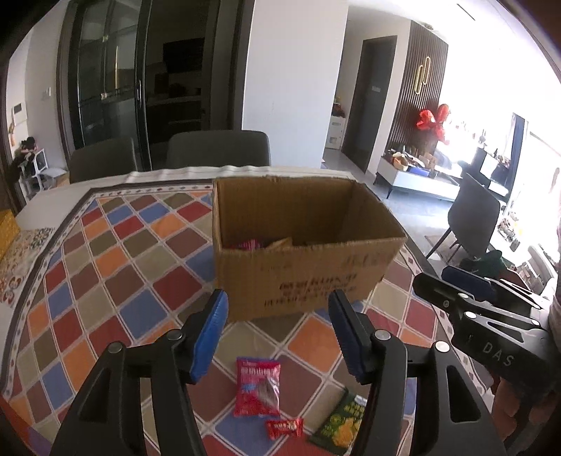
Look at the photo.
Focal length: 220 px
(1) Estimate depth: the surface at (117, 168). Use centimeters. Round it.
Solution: 67
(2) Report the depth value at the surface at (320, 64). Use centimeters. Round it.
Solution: 103
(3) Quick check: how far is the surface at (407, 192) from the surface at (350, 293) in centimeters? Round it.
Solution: 276
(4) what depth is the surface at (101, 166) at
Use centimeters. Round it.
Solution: 64
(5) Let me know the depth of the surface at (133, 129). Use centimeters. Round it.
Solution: 218
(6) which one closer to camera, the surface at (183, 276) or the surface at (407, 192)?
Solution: surface at (183, 276)
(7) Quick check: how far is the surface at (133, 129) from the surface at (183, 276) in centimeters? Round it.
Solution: 301
